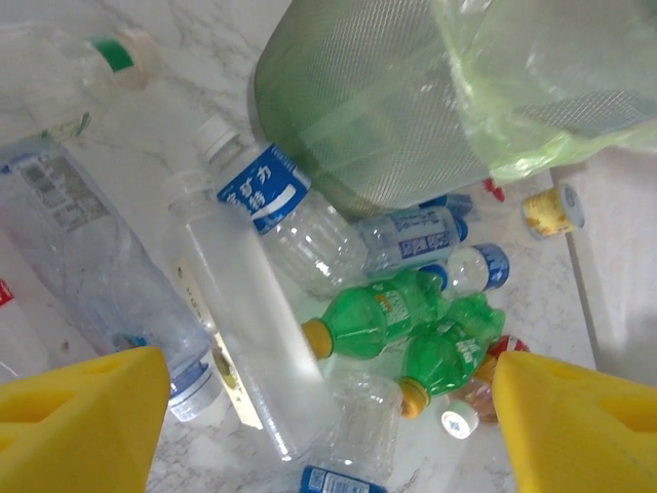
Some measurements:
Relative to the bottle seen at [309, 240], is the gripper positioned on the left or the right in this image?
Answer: right
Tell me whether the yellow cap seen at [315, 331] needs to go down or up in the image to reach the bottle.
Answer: up
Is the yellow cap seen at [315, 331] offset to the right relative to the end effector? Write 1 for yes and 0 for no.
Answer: 0
